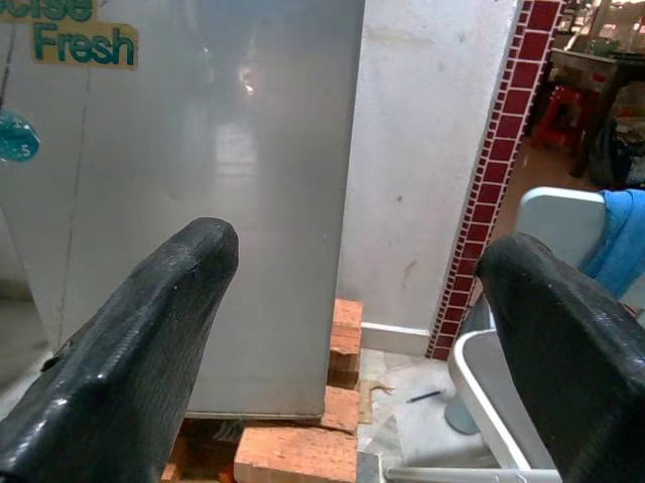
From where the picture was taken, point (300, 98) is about 0.465 m away.
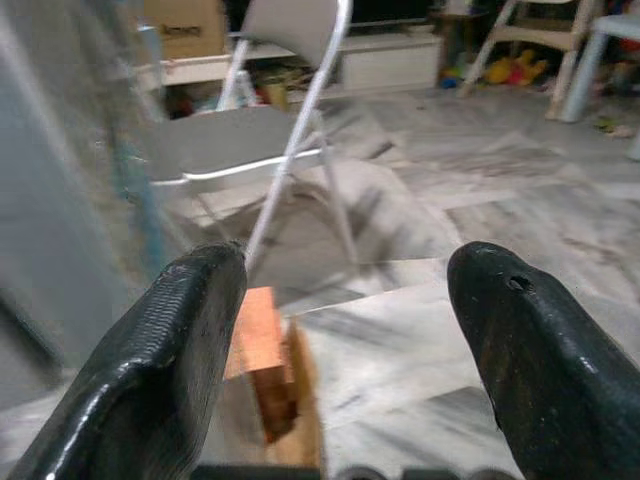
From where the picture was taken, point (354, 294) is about 1.123 m away.
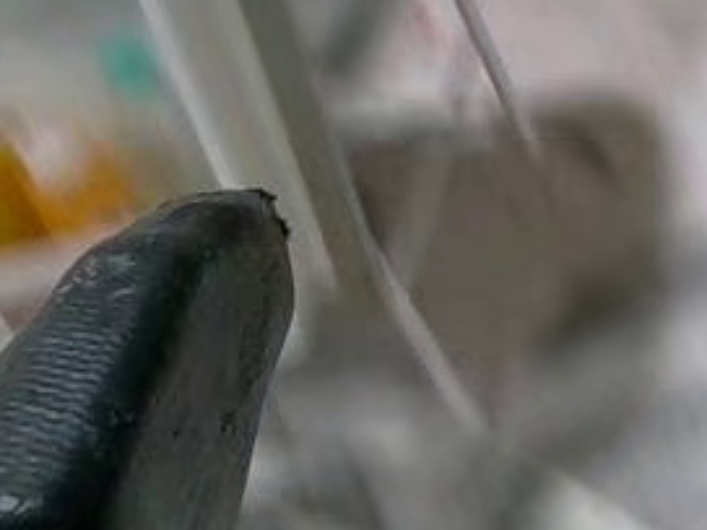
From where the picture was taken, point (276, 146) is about 0.668 m away.
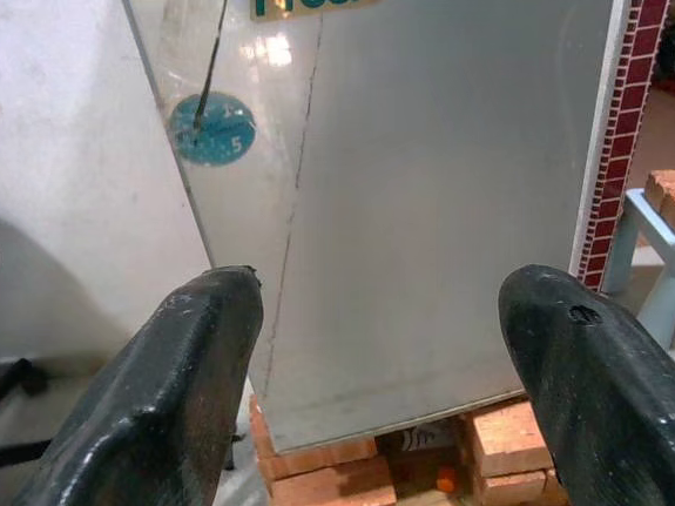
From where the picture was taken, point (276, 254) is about 0.524 m away.
